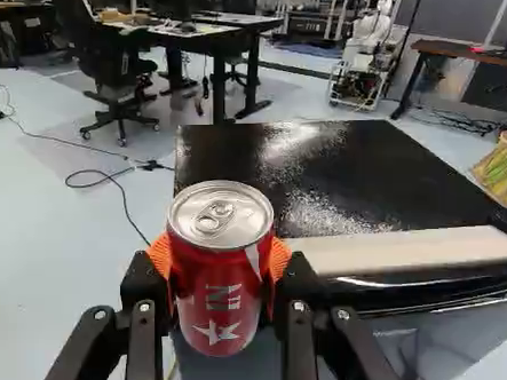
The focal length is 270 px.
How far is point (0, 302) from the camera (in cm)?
111.2
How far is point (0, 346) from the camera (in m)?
0.980
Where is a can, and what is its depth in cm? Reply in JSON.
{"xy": [221, 219], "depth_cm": 15.7}
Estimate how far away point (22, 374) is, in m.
0.910
